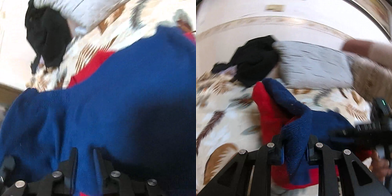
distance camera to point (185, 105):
0.09 m
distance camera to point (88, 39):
0.37 m
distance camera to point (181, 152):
0.08 m
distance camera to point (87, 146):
0.14 m
